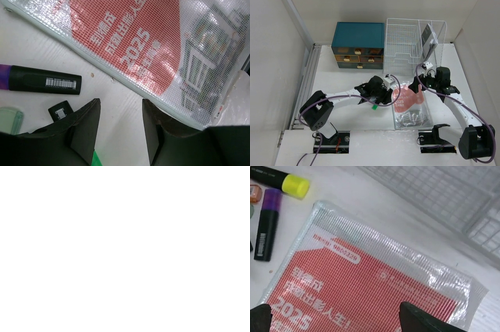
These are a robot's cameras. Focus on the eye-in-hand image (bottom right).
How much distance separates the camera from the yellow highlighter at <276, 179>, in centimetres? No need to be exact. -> approximately 32 cm
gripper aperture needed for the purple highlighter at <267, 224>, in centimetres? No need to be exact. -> approximately 3 cm
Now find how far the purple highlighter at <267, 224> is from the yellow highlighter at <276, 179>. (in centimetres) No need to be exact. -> approximately 7 cm
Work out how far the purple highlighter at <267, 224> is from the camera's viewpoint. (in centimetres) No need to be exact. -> approximately 31 cm
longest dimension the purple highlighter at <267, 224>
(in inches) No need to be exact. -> approximately 4 in
